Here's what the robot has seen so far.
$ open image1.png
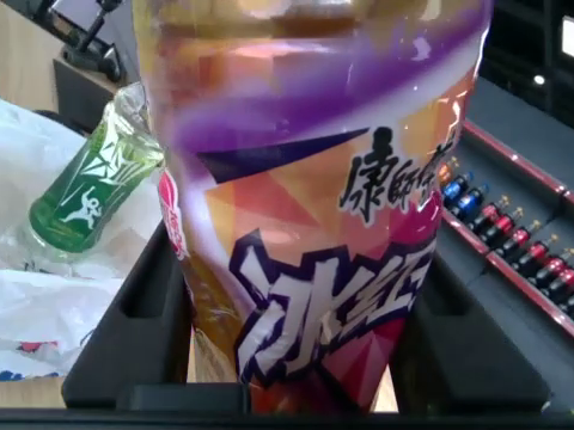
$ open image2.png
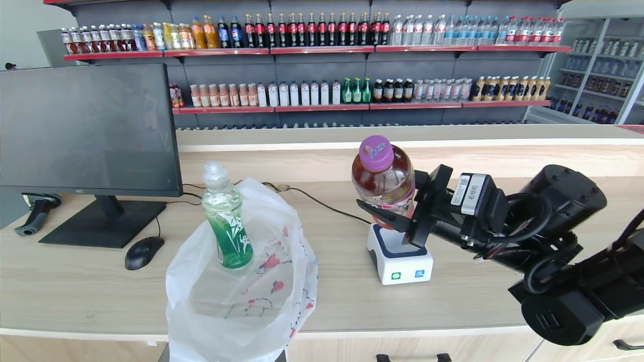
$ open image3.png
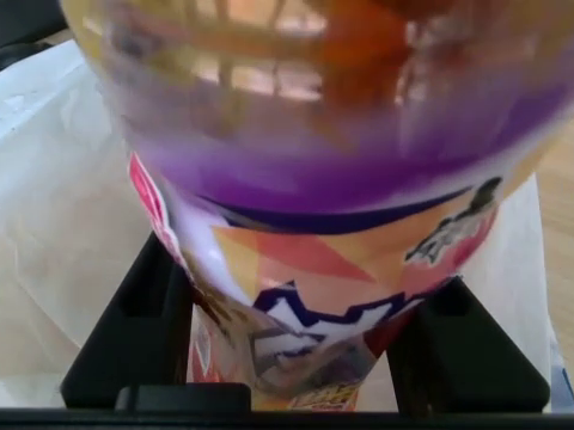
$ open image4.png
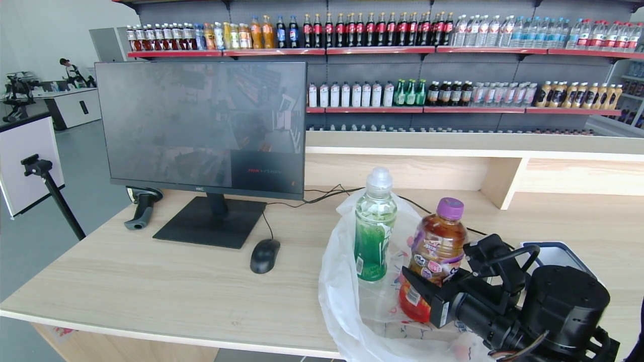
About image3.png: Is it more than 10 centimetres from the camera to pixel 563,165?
yes
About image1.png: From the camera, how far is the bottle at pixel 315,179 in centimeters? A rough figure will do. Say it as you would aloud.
six centimetres
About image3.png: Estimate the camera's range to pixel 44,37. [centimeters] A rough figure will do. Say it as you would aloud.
thirty-four centimetres
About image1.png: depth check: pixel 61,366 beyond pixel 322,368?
yes
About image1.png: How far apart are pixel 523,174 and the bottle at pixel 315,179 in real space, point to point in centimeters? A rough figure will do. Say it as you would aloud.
two hundred one centimetres
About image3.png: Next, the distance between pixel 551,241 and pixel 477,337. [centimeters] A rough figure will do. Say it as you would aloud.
nineteen centimetres
